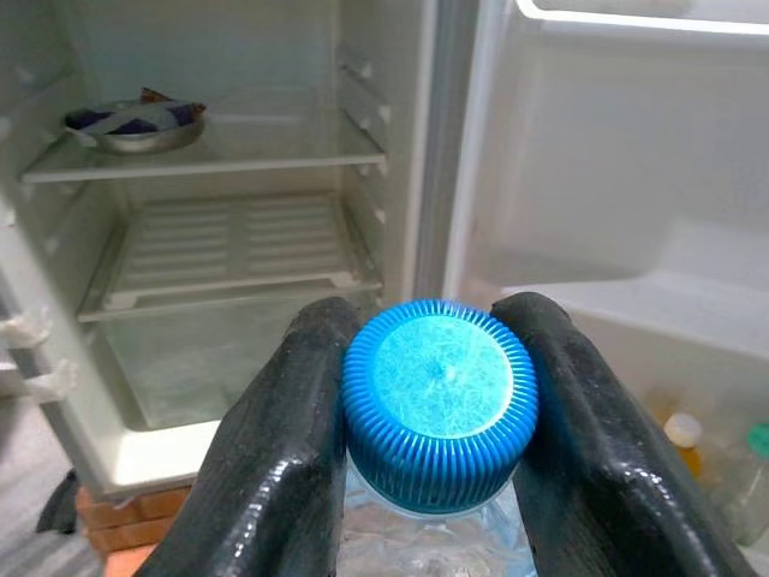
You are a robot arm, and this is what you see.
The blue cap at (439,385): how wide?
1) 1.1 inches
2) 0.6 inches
1
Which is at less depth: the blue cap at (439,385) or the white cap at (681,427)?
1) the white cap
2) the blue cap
2
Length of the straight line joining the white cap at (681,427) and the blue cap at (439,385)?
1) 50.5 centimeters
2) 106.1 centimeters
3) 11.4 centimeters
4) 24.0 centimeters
1
